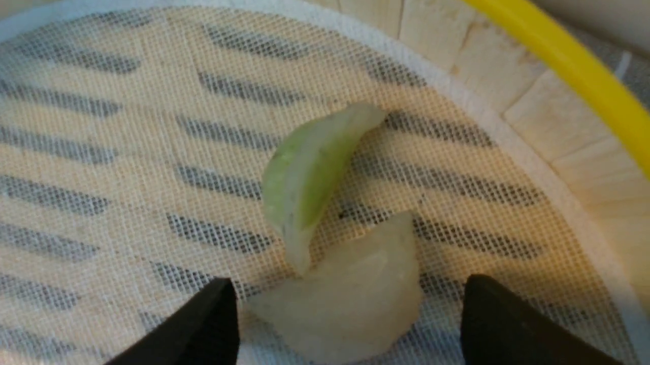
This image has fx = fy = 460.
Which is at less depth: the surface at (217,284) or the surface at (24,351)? The surface at (217,284)
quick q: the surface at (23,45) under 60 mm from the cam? No
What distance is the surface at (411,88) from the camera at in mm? 130 mm
